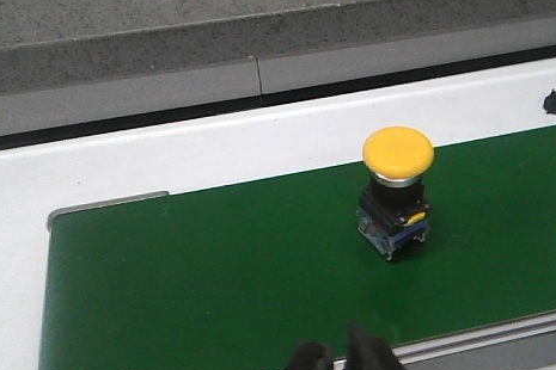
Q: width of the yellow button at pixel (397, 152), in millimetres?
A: 36
